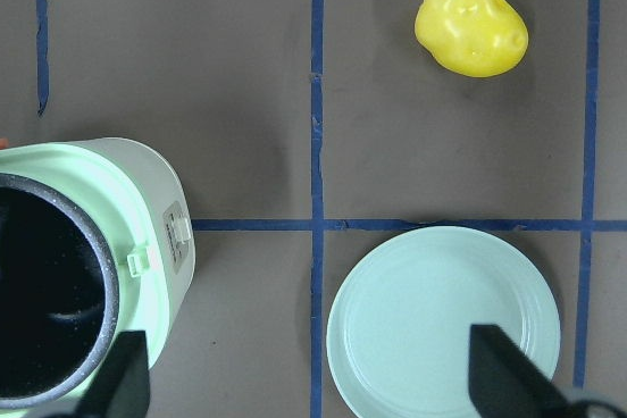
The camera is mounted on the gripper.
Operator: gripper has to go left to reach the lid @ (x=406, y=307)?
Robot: nope
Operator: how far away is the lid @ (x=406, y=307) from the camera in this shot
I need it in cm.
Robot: approx. 47.2 centimetres
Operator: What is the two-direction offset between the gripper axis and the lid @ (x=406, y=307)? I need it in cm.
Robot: right by 11.2 centimetres / down by 11.9 centimetres
